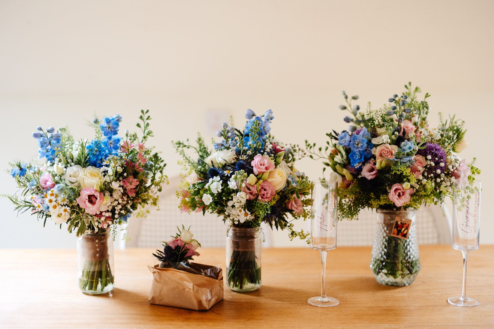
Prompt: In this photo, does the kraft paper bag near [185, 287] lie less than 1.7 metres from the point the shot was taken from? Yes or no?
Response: Yes

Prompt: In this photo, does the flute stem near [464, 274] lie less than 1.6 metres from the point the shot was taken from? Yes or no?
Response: Yes

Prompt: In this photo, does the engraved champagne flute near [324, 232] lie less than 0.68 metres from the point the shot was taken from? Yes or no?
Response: No

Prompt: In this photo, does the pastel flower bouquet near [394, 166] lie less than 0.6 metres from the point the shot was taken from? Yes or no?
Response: No

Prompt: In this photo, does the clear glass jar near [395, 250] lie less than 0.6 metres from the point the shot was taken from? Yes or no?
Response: No

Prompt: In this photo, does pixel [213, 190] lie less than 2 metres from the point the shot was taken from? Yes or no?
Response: Yes

